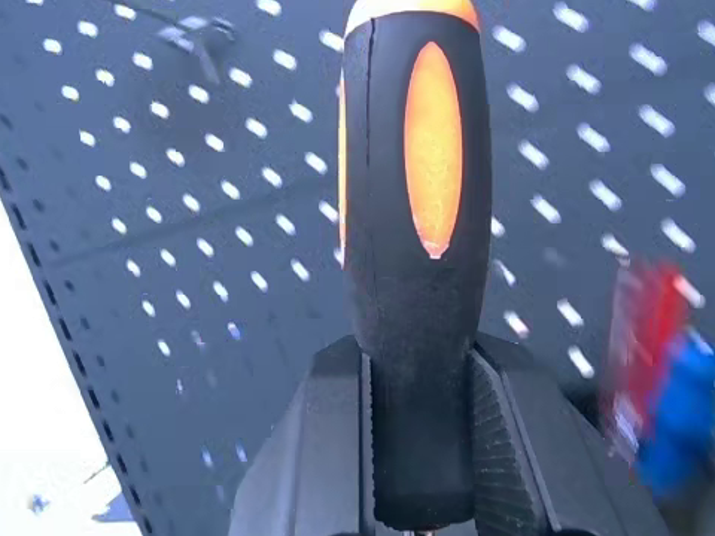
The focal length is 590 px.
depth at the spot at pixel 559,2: 22.4 centimeters.
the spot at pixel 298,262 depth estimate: 28.3 centimeters.
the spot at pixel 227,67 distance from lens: 27.0 centimeters.
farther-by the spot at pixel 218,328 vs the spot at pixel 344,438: 24.4 centimeters.
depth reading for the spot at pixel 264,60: 26.4 centimeters.
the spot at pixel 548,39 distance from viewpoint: 22.7 centimeters.
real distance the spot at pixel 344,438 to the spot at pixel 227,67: 23.6 centimeters.
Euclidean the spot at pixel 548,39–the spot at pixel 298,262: 14.4 centimeters.
